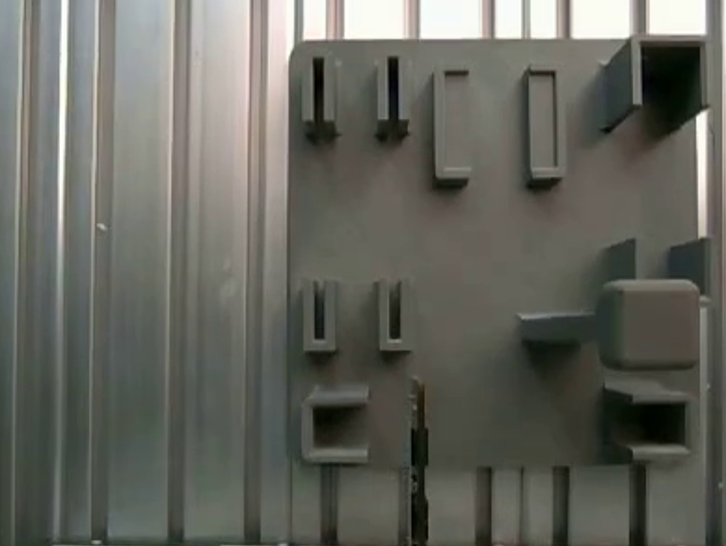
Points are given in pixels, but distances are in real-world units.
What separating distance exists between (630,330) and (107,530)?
0.915 ft

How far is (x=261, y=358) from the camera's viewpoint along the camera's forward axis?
1.230 feet

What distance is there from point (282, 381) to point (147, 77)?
6.73 inches

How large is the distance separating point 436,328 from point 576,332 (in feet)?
0.343

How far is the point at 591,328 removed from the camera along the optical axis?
0.256 metres

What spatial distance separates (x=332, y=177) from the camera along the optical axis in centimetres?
37.7

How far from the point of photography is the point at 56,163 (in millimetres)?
385

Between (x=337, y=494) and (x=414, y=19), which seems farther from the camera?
(x=414, y=19)

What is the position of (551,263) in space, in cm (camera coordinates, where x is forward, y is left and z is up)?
(37.1, -9.5, 0.4)

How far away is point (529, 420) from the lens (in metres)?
0.366

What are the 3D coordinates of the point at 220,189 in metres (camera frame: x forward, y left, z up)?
(0.383, 0.073, 0.042)

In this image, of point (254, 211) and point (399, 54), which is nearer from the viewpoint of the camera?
point (399, 54)

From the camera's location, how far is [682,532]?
365 millimetres

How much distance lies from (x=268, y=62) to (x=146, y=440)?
204 millimetres

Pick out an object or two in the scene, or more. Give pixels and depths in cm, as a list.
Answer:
- tray (484, 246): 37.2 cm
- ribbed metal table (114, 246): 38.1 cm

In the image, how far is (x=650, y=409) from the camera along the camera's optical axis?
1.140 feet

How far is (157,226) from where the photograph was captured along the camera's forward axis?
0.381 m
